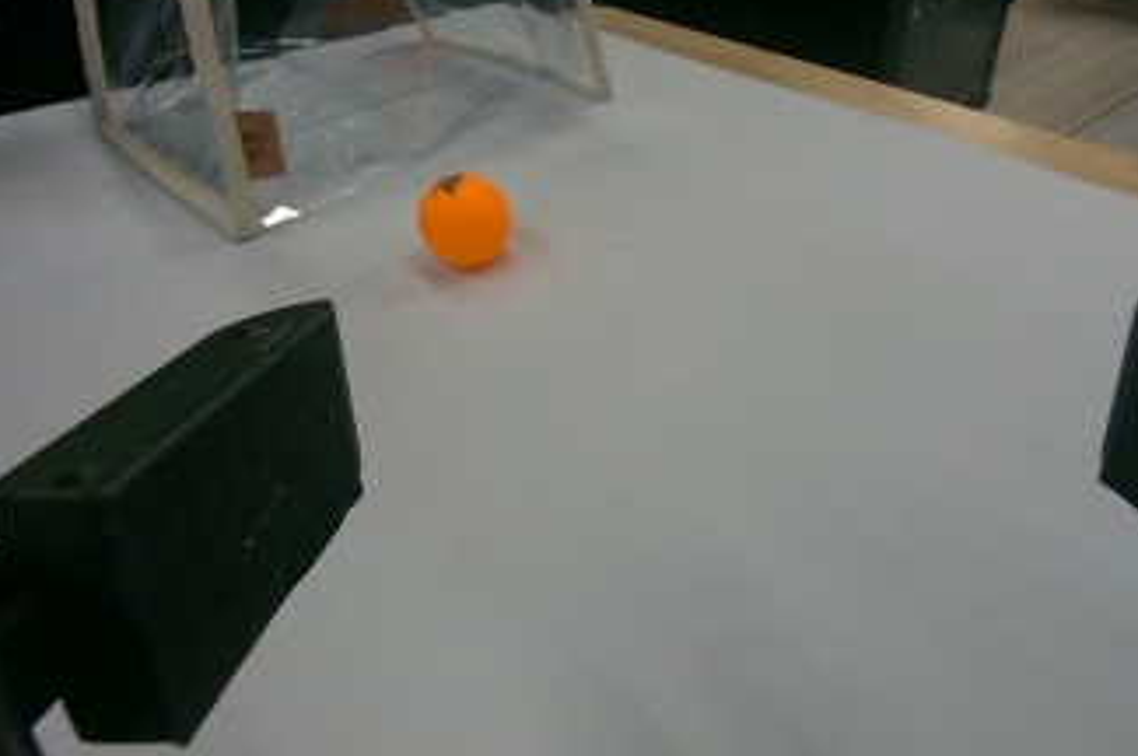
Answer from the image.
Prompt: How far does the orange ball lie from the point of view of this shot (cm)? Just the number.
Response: 31.9

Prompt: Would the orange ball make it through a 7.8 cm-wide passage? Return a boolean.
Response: true

